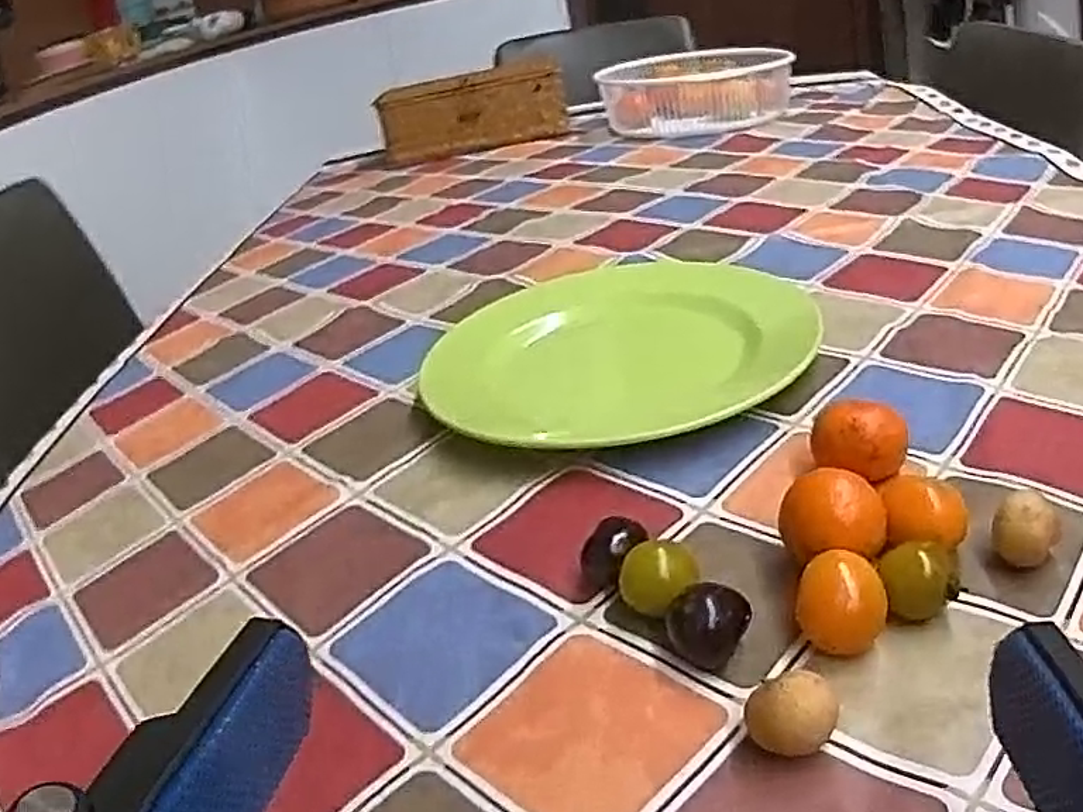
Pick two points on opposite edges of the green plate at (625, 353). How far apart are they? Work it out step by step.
Actual size ≈ 21.9 cm
Opposite edges: (420, 388), (820, 321)
Size in pixels = √((820 − 420)² + (388 − 321)²) = 406 px
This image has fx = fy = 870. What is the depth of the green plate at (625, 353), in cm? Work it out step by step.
Distance from the camera = focal length × actual size ÷ size in pixels = 870 × 21.9 ÷ 406 = 46.9 cm
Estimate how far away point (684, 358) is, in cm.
47.5
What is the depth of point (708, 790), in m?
0.234
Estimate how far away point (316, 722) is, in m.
0.272
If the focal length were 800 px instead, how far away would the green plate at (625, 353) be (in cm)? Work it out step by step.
Distance from the camera = focal length × actual size ÷ size in pixels = 800 × 21.9 ÷ 406 = 43.2 cm
